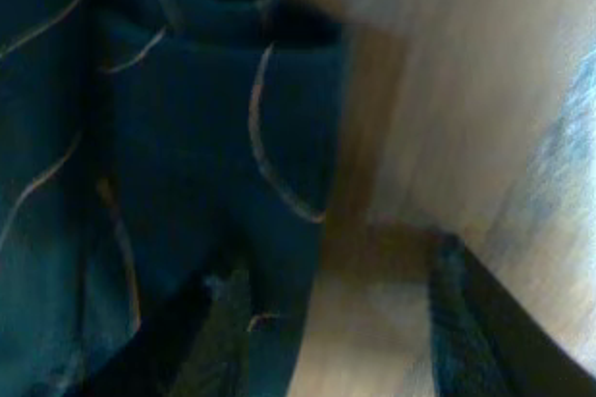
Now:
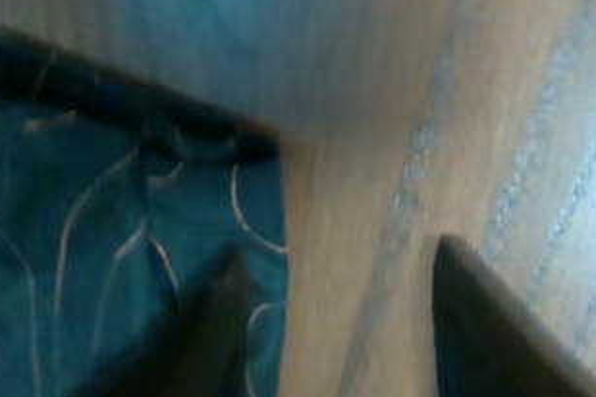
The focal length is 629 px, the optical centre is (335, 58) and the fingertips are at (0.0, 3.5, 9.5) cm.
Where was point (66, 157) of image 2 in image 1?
out of view
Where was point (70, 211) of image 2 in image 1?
out of view
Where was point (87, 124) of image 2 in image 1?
out of view
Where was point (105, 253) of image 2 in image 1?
[5, 176]
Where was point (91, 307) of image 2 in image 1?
out of view
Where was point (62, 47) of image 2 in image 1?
out of view
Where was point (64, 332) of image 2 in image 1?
out of view
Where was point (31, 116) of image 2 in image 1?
out of view
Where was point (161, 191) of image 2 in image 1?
[119, 76]
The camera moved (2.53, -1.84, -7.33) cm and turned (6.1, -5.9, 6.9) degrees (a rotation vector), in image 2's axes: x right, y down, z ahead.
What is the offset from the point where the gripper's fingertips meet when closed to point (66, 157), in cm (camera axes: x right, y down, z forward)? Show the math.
In image 1: out of view, so can't triangulate
Depth: about 17.6 cm
Right of the camera = (x - centre x) * depth / focal length = (66 - 335) * 17.6 / 629 = -7.5 cm
Down from the camera = (y - centre y) * depth / focal length = (157 - 58) * 17.6 / 629 = 2.8 cm
From the fingertips = (right, down, depth) - fingertips = (-7.5, 2.8, 17.6) - (0.0, 3.5, 9.5) = (-7.5, -0.7, 8.1) cm
Between the fingers? no
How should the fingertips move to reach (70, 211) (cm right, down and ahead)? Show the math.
In image 1: out of view, so can't triangulate
Depth: about 17.8 cm
Right of the camera = (x - centre x) * depth / focal length = (70 - 335) * 17.8 / 629 = -7.5 cm
Down from the camera = (y - centre y) * depth / focal length = (211 - 58) * 17.8 / 629 = 4.3 cm
From the fingertips = (right, down, depth) - fingertips = (-7.5, 4.3, 17.8) - (0.0, 3.5, 9.5) = (-7.5, 0.8, 8.3) cm
Between the fingers? no
